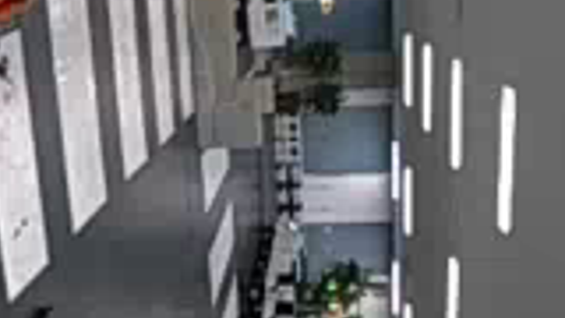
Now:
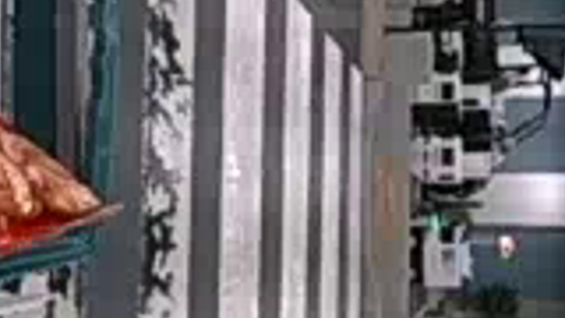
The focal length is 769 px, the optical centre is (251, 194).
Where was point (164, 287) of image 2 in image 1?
[1, 71]
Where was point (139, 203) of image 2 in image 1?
out of view
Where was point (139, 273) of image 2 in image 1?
out of view
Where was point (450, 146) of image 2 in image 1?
out of view
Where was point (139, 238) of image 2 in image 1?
out of view
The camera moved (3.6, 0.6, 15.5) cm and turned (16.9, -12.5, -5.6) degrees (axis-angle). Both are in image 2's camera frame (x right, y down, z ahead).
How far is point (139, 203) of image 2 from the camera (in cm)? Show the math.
In image 1: out of view, so can't triangulate
Estimated depth ≈ 241.6 cm
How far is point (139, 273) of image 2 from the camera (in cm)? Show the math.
In image 1: out of view, so can't triangulate
Estimated depth ≈ 242.4 cm
